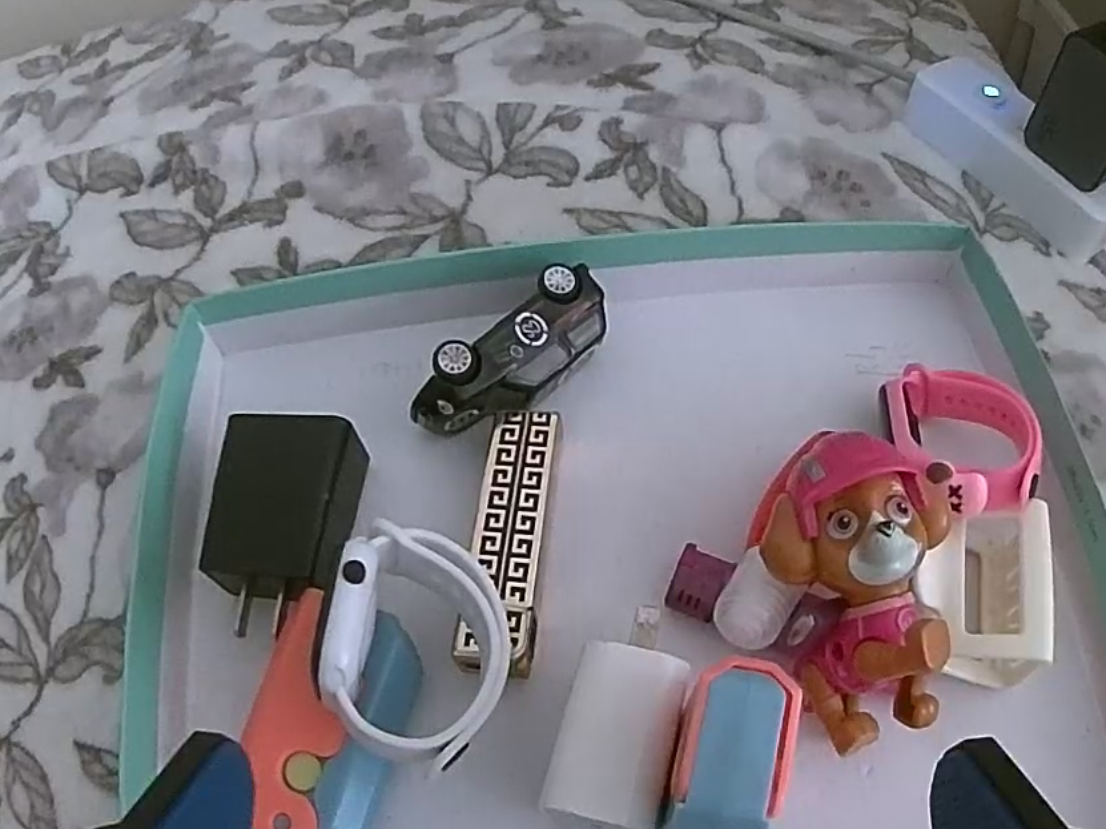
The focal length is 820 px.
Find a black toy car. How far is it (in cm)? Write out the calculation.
Pixel: (515, 363)
Endpoints: (420, 424), (601, 291)
Size in pixels = sqrt((601 - 420)^2 + (424 - 291)^2) = 225 px
Actual size ≈ 7.2 cm
Depth = focal length * actual size / size in pixels = 820 * 7.2 / 225 = 26.2 cm
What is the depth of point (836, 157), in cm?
33.1
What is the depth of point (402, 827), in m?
0.210
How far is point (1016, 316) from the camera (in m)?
0.255
